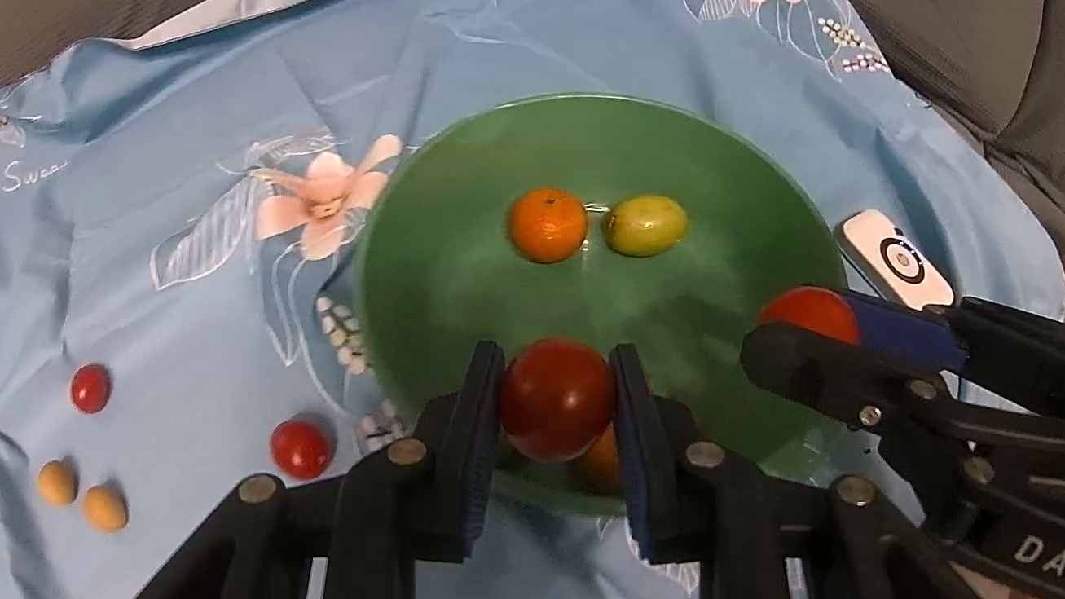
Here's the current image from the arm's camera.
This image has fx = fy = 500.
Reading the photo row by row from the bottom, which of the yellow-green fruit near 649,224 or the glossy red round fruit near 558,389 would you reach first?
the glossy red round fruit
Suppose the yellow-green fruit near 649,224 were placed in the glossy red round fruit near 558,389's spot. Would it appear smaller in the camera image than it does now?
no
